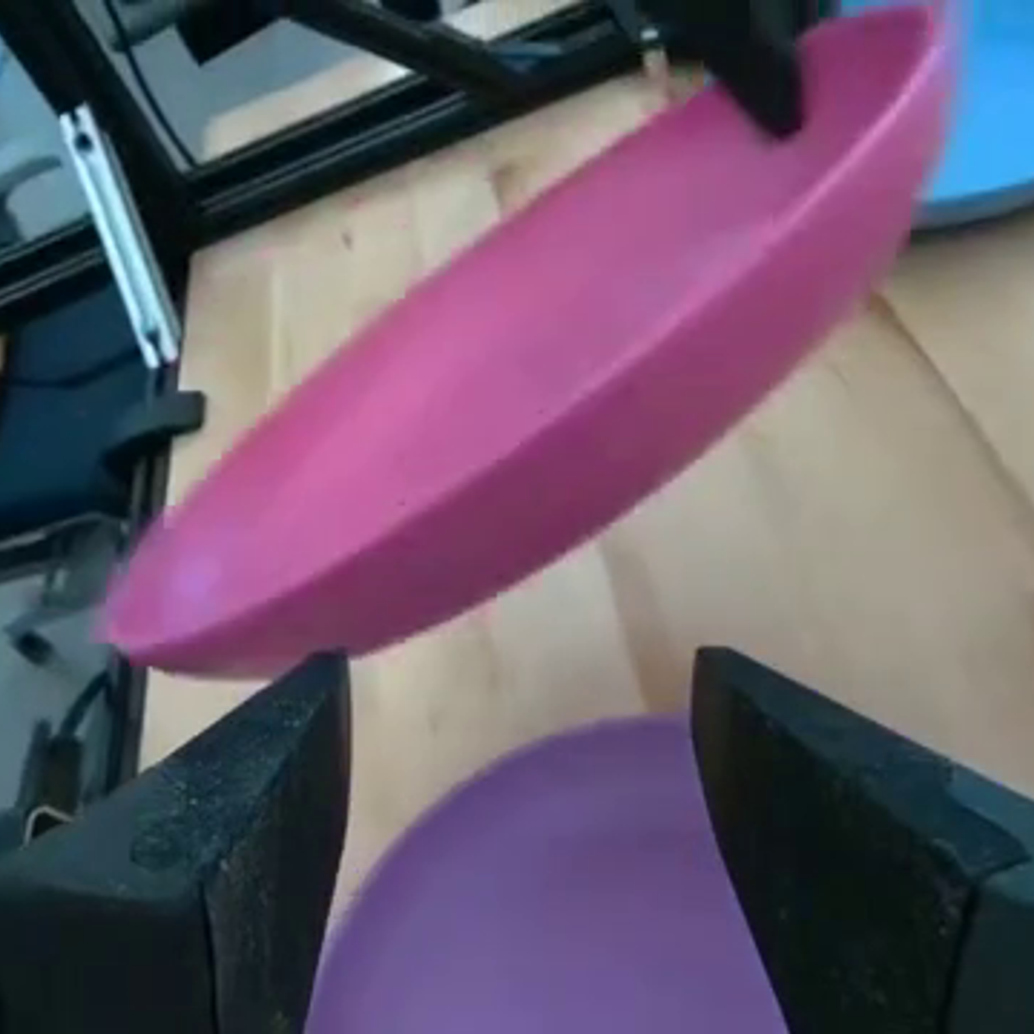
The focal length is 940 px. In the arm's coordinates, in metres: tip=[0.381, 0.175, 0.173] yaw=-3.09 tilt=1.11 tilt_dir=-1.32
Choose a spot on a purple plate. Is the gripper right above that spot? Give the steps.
Purple plate: at (544, 917)
Where the gripper would land: below the picture
Gap right in the picture ≈ -0.047 m
Gap up in the picture ≈ 0.033 m
Picture right, in the arm's axes = (cos(yaw), sin(yaw)) = (cos(-3.09), sin(-3.09)) = (-0.999, -0.052)
Picture up, in the arm's axes = (-sin(yaw), cos(yaw)) = (0.052, -0.999)
Move = gap right × picture right + gap up × picture up = -0.047 × (-0.999, -0.052) + 0.033 × (0.052, -0.999) = (0.049, -0.031) m
New position = tip + move = (0.381, 0.175) + (0.049, -0.031) = (0.430, 0.144) m
Distance to move = √(0.049² + (-0.031)²) = 0.058 m
Lined up (within 0.02 m)? 0.058 ≥ 0.02, so no
